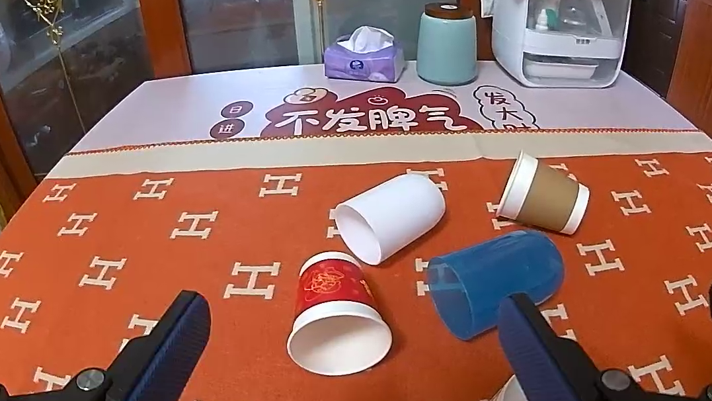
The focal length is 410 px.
Prompt: For someone standing opposite the camera and facing it, is the red paper cup at pixel column 338, row 335 to their right or left of the blue plastic cup at pixel column 474, row 278?
Response: right

Prompt: Scanning the photo from top to bottom, which of the blue plastic cup at pixel column 474, row 278 or the teal canister would you reach last?
Response: the blue plastic cup

Prompt: Which horizontal direction in the camera image points from the red paper cup at pixel column 338, row 335 toward the teal canister: right or left?
Response: right

Prompt: If you faced the camera, which of your ears, right or left, would be nearer to the blue plastic cup at pixel column 474, row 278?
Response: left

